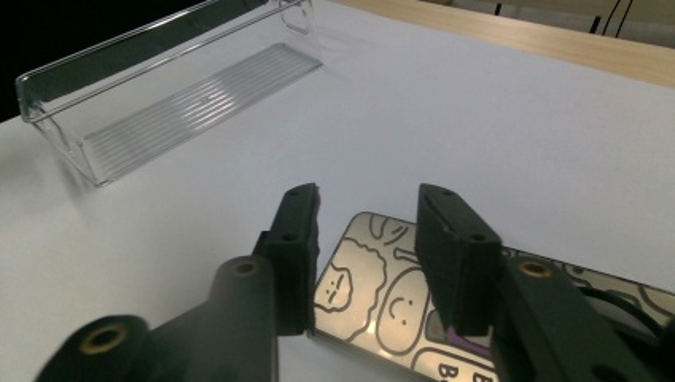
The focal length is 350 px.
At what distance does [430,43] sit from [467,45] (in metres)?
0.037

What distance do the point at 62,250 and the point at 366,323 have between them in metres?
0.229

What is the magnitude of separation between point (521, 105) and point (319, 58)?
0.676 feet

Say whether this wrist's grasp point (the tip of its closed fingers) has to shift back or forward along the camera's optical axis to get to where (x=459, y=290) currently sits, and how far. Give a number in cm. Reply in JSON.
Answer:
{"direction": "back", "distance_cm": 3.6}

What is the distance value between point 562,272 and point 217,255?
0.199 m

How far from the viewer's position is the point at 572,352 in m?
0.049

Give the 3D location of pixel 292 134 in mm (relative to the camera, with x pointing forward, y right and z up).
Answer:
(299, -38, 50)

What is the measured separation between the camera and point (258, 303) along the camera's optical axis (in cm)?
6.2

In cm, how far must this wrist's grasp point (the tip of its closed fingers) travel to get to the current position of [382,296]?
7.8

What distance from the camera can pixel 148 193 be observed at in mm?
275

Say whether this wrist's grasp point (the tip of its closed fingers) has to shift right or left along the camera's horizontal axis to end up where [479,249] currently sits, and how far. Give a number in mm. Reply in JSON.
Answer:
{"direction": "right", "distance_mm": 22}

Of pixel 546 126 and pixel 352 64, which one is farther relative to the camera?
pixel 352 64

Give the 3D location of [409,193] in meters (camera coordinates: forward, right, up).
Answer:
(0.234, 0.050, -0.001)

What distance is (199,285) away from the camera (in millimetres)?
211

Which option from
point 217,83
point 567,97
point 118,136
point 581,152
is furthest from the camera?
point 217,83

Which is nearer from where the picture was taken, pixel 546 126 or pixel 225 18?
pixel 546 126

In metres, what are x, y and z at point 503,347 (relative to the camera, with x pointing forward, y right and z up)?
(0.070, 0.034, -0.032)

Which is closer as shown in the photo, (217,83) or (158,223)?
(158,223)

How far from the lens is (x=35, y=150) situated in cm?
35.1

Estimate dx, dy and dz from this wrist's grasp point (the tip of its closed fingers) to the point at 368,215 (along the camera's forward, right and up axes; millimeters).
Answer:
(98, 11, -6)

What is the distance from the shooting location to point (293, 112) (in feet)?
1.053

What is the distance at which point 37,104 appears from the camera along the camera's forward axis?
279mm

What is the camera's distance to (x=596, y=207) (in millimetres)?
203

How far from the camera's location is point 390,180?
24.5 centimetres

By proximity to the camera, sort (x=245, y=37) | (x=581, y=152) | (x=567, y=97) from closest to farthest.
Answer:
(x=581, y=152)
(x=567, y=97)
(x=245, y=37)

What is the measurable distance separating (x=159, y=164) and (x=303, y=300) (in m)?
0.268

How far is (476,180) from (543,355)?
193 millimetres
